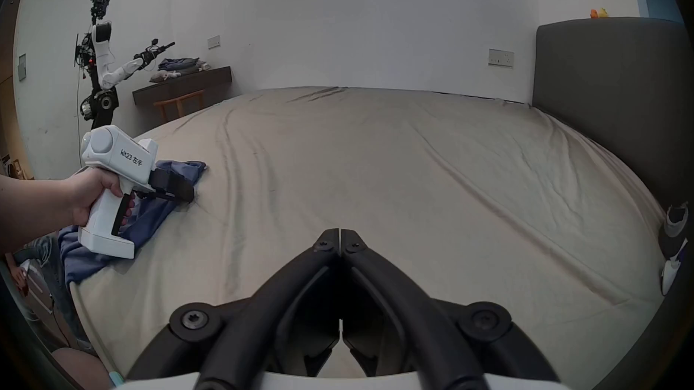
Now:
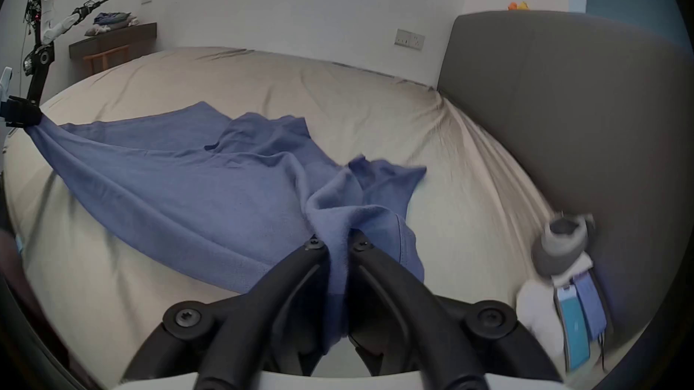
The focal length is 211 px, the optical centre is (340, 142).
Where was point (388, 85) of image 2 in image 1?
[499, 110]
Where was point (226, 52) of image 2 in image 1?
[319, 91]
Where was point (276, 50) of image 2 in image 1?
[370, 85]
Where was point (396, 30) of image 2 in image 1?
[487, 50]
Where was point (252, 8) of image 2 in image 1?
[337, 44]
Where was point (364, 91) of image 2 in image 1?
[490, 120]
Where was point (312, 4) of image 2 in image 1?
[400, 34]
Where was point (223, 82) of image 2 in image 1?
[352, 124]
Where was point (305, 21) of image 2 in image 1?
[396, 51]
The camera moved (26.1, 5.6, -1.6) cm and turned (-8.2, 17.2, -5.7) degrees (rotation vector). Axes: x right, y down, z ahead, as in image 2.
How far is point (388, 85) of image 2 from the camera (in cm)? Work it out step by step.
In image 1: (499, 110)
Lens distortion: too large to triangulate
Depth ≈ 96.8 cm
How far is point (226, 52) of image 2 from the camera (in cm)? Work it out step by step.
In image 1: (319, 91)
Lens distortion: too large to triangulate
Depth ≈ 108.6 cm
